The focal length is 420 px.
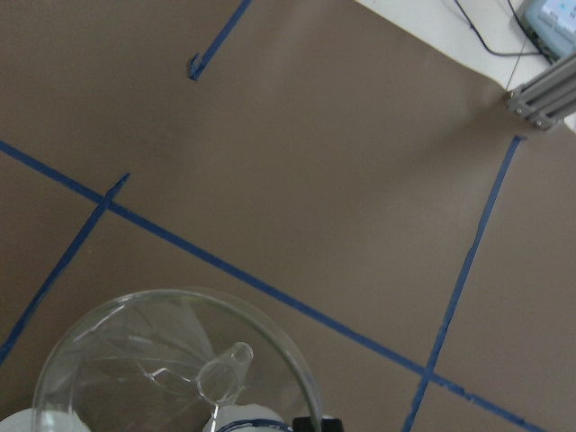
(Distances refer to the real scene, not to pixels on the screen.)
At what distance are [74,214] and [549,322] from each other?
22.24 inches

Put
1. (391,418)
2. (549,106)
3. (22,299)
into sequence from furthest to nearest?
(549,106) → (391,418) → (22,299)

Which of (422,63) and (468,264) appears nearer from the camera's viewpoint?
(468,264)

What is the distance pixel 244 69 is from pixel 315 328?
1.037 feet

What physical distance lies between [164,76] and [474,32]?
546 mm

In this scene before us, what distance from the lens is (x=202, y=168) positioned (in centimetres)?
47.2

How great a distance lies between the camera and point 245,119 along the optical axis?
0.494 meters

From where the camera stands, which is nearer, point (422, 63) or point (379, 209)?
point (379, 209)

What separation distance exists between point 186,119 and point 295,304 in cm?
24.5

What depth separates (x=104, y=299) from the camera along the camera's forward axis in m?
0.426

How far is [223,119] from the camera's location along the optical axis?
19.27 inches

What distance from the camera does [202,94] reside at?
0.492m

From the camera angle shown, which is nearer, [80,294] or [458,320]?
[80,294]

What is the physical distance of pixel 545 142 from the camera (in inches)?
22.22

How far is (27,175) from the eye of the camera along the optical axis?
0.437 metres

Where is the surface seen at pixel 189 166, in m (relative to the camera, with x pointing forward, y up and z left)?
(0.470, 0.057, 0.111)

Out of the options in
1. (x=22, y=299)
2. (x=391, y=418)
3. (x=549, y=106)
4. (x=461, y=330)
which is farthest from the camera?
(x=549, y=106)

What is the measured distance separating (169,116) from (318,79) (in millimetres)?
188

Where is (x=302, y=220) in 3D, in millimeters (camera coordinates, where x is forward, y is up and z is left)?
(481, -4, -17)

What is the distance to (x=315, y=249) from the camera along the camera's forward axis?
1.563 feet

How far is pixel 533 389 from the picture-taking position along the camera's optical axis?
489mm

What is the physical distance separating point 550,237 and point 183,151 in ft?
1.545

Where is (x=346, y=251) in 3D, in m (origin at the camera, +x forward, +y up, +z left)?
(0.483, -0.039, -0.067)
